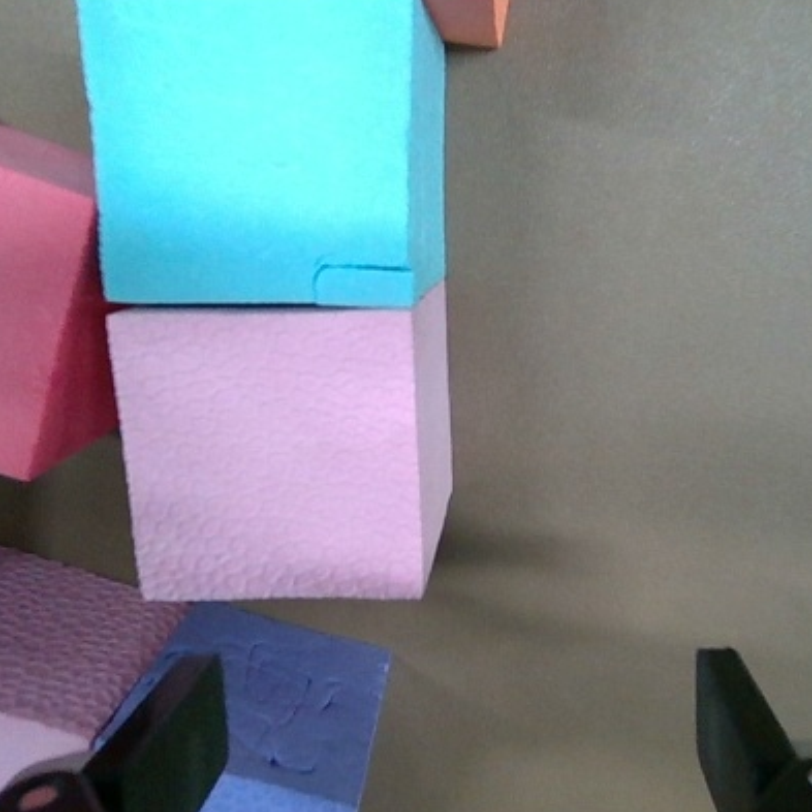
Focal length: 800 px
### Is it a move to the right to line the TCP up with the light blue block at (269, 112)?
no

### The gripper needs to line up with the purple block at (288, 430); what side-to-side move does that take (cm)? Answer in a sentence.
Lining my fingers up with the purple block at (288, 430) takes a sideways move of 3 cm left.

### How far away does the purple block at (288, 430) sit from the point where this was shot (cm)? Answer in a sentence.
Relative to the camera, the purple block at (288, 430) sits at a depth of 16 cm.

